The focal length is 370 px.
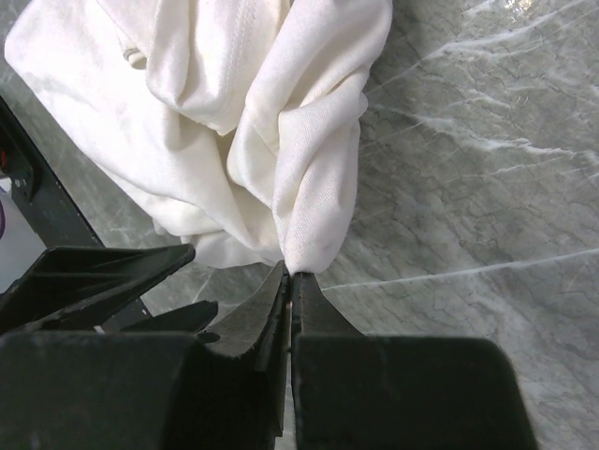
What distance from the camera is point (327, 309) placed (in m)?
0.093

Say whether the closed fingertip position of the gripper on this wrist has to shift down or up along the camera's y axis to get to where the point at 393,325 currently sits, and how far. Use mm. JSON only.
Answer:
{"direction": "down", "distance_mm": 45}

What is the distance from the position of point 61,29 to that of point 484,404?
260 millimetres

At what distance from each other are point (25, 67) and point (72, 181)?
0.212 m

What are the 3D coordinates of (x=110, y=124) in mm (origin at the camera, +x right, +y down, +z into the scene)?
(-111, -56, 207)

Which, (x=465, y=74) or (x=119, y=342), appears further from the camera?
(x=465, y=74)

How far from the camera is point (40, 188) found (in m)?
0.452

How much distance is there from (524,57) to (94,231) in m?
0.427

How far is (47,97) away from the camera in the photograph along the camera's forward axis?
22.7 centimetres

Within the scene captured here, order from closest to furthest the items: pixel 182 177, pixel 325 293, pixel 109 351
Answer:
1. pixel 109 351
2. pixel 182 177
3. pixel 325 293

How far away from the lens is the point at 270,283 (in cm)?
11.5

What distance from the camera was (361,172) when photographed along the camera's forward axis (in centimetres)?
20.7

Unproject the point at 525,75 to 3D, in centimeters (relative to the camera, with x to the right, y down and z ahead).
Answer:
(9.1, -6.1, 15.2)

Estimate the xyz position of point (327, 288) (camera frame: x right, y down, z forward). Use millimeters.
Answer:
(14, 44, 247)

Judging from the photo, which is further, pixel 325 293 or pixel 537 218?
pixel 325 293

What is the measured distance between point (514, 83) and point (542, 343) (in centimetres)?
12.5

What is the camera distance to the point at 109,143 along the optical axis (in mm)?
210

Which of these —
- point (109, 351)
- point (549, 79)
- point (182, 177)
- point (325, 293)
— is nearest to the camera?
point (109, 351)

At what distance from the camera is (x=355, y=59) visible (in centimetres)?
14.4

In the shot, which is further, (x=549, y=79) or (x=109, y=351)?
(x=549, y=79)

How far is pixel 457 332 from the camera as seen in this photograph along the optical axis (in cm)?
20.4

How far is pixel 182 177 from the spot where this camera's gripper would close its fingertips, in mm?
80

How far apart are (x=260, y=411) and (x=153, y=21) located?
0.544ft

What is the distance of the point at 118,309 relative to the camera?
18.4 centimetres

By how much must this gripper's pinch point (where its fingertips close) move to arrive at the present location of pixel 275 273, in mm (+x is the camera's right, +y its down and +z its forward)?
(-5, -1, -23)

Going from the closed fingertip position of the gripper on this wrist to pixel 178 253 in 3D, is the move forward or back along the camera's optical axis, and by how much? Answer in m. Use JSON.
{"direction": "forward", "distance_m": 0.058}
